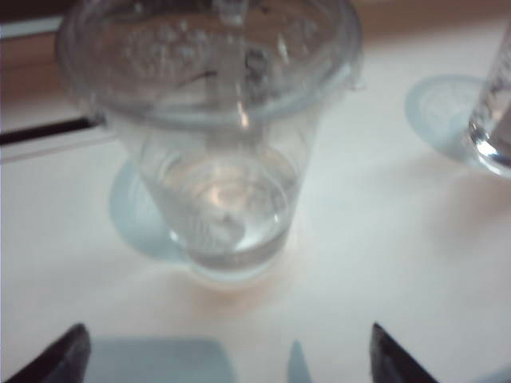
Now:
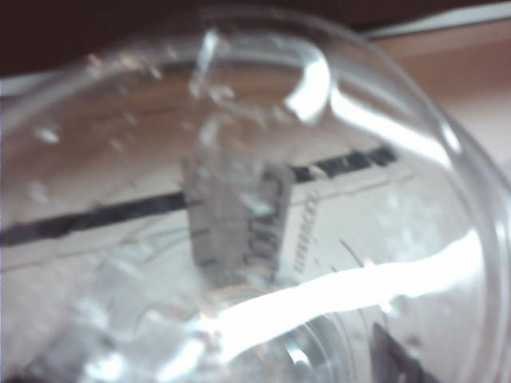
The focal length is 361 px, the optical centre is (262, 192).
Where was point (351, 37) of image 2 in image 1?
out of view
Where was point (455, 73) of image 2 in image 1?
[397, 18]
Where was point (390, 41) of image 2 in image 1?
out of view
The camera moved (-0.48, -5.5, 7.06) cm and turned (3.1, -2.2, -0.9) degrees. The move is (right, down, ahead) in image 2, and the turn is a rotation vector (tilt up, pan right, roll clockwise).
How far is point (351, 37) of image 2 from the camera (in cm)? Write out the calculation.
Same point in image 1: out of view, so can't triangulate
Depth ≈ 31.8 cm
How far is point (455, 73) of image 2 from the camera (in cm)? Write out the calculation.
Same point in image 1: (397, 18)
Lens distortion: small
Without the rotation = (397, 18) rotated by (-3.1, 2.2, 0.9) degrees = (412, 41)
Shift in x = 412 − 455 = -43 px
Pixels from centre = 412 − 262 = 150 px
Depth = (focal length × move right − pixels from centre × move ahead) / shift = (361 × (-0.48) − 150 × 7.06) / (-43) = (-173.28 − 1059) / (-43) = -1232.28 / (-43) = 28.7 cm
